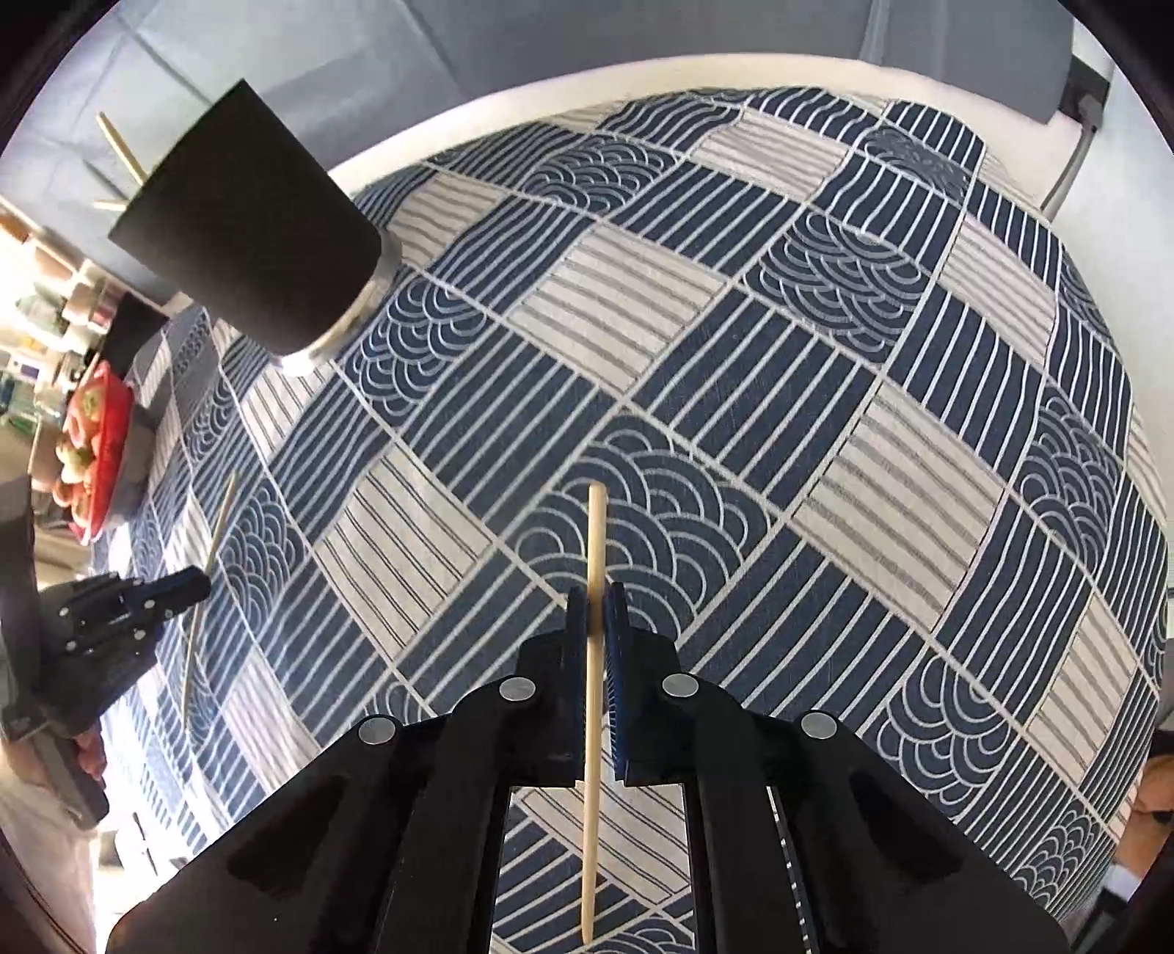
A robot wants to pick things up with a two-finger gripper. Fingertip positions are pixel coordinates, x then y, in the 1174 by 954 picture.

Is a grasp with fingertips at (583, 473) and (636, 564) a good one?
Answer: Yes

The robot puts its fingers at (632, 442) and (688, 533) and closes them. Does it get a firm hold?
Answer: No

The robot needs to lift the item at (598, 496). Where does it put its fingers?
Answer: [[569, 528], [646, 511]]

